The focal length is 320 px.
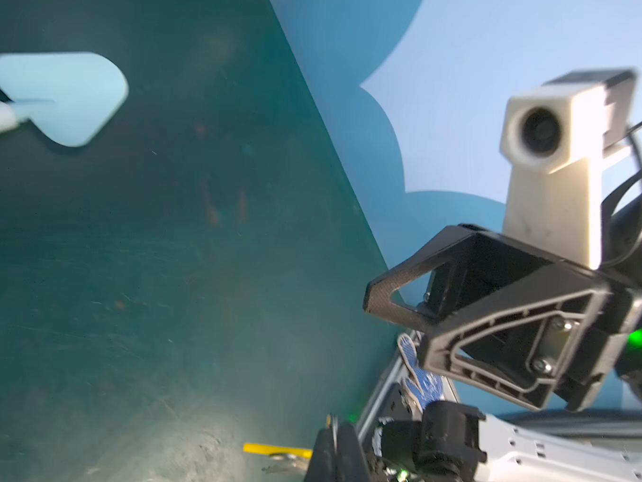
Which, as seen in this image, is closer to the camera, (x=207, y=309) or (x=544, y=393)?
(x=544, y=393)

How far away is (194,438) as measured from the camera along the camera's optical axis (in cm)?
28.1

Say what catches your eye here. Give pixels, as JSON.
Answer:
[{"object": "tag", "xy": [278, 449]}]

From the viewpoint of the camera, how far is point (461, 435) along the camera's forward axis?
37.4cm

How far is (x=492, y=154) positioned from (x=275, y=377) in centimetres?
48.9

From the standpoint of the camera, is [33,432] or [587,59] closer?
[33,432]

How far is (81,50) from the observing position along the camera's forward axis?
1.055 feet

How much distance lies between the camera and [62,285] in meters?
0.249

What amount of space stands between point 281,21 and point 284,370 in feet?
2.020

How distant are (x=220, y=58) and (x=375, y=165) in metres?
0.331

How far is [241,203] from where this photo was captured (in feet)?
1.338

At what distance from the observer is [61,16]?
0.318 metres

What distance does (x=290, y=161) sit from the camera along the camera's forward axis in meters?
0.510

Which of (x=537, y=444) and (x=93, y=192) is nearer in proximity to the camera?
(x=93, y=192)

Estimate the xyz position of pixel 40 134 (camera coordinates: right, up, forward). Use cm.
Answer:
(-22.6, 7.9, 27.3)

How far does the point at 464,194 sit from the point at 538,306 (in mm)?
505

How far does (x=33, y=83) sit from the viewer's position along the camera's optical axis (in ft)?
0.890

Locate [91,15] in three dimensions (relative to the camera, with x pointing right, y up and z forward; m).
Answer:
(-0.227, 0.208, 0.341)
